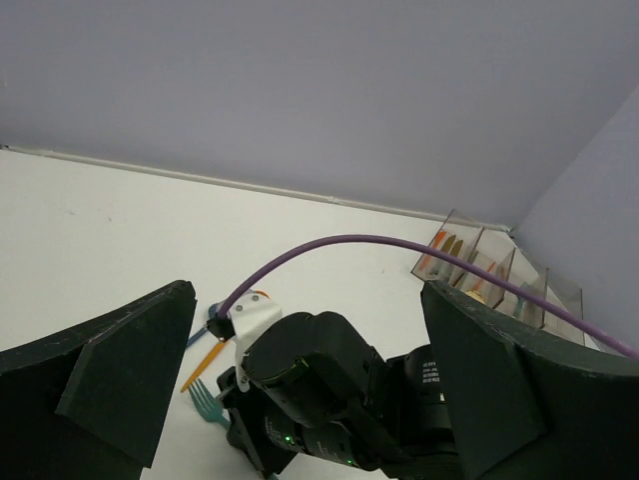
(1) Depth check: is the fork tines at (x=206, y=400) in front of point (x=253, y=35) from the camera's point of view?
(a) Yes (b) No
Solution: (a) Yes
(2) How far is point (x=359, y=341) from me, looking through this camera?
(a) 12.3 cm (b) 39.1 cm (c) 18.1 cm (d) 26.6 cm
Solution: (d) 26.6 cm
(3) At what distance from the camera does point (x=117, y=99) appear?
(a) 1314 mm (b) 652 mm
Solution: (b) 652 mm
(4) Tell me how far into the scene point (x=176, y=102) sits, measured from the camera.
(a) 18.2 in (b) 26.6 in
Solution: (b) 26.6 in
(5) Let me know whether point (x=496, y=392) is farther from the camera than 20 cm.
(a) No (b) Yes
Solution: (a) No
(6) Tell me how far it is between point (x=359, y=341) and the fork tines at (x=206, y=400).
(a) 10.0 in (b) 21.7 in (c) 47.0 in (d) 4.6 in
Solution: (a) 10.0 in
